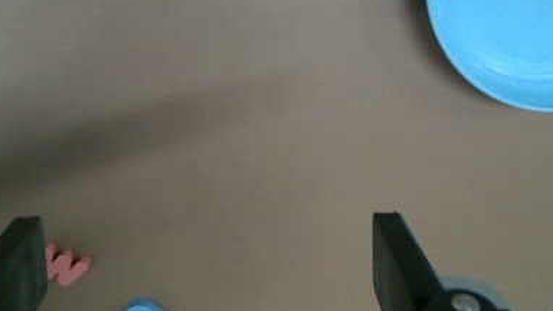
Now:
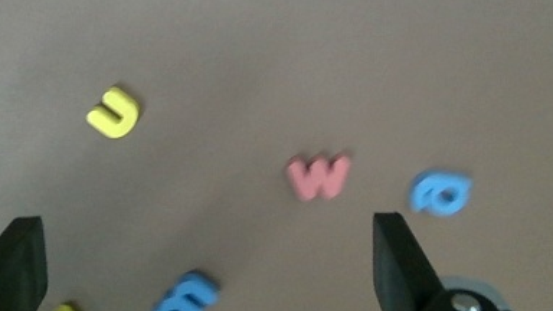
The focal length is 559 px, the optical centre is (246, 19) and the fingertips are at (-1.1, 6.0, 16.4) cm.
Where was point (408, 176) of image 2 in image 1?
[128, 298]
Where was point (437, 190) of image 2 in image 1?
out of view
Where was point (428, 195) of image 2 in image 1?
out of view
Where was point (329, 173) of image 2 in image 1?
[70, 268]
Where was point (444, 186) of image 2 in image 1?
out of view
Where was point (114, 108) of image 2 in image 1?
out of view
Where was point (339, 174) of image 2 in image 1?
[76, 273]
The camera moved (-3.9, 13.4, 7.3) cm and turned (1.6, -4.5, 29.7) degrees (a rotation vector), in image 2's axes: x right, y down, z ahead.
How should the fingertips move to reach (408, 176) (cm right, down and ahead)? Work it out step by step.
Same point in image 1: (128, 298)
Lens distortion: small
With the camera's turn undone = (128, 298) rotated by (-1.6, 4.5, -29.7) degrees = (329, 327)
Parallax in y = 327 − 176 = 151 px
Pixels from centre = 327 − 19 = 308 px
Depth = (focal length × move down − pixels from centre × move ahead) ÷ parallax = (559 × 13.4 − 308 × 7.3) ÷ 151 = (7490.6 − 2248.4) ÷ 151 = 5242.2 ÷ 151 = 34.7 cm
Right of the camera = (x − centre x) × depth ÷ focal length = (408 − 246) × 34.7 ÷ 559 = 10.1 cm
Down from the camera = (y − centre y) × depth ÷ focal length = (176 − 19) × 34.7 ÷ 559 = 9.7 cm
From the fingertips = (right, down, depth) − fingertips = (10.1, 9.7, 34.7) − (-1.1, 6.0, 16.4) = (11.2, 3.7, 18.3) cm
Between the fingers? no
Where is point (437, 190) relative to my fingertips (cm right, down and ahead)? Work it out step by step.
Same point in image 1: out of view, so can't triangulate
Depth by eye ≈ 33.5 cm
Right of the camera = (x − centre x) × depth ÷ focal length = (437 − 246) × 33.5 ÷ 559 = 11.4 cm
Down from the camera = (y − centre y) × depth ÷ focal length = (190 − 19) × 33.5 ÷ 559 = 10.2 cm
From the fingertips = (right, down, depth) − fingertips = (11.4, 10.2, 33.5) − (-1.1, 6.0, 16.4) = (12.5, 4.2, 17.1) cm
Between the fingers? no
